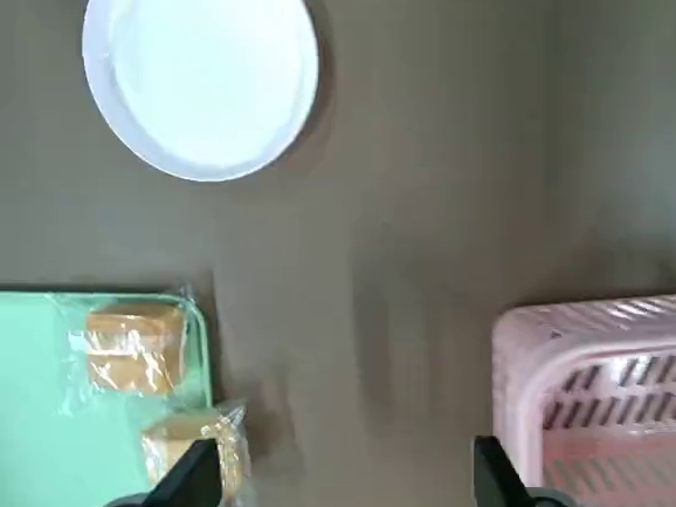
Tell me the distance from the viewpoint to the white plate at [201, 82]. In centimeters, please.
=> 37.6
What up/down adjustment of the end effector, in its own frame, centers it on the white plate, in centimeters? Positive means up.
=> 19.5
Operator question: is the white plate on the right of the gripper?
=> No.
